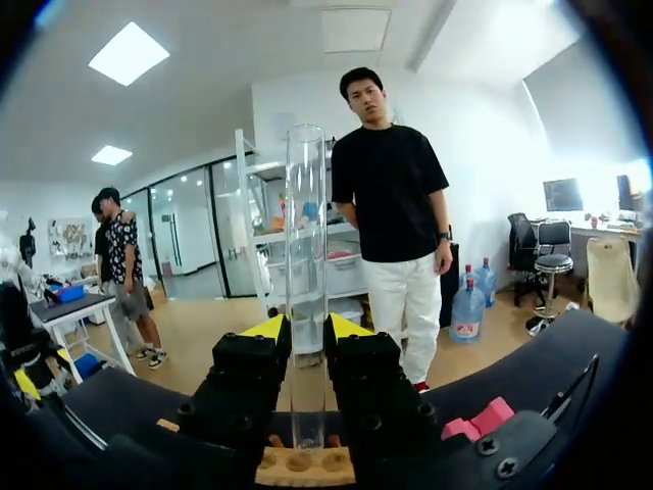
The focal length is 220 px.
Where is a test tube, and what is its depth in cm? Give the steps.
Pixel: (304, 155)
Opposite edges: (285, 287), (324, 287)
Span in pixels = 324 - 285 = 39 px
True span ≈ 1.9 cm
Depth = focal length * true span / span in pixels = 220 * 1.9 / 39 = 10.7 cm
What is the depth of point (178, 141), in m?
2.635
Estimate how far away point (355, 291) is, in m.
1.314
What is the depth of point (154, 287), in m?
3.114
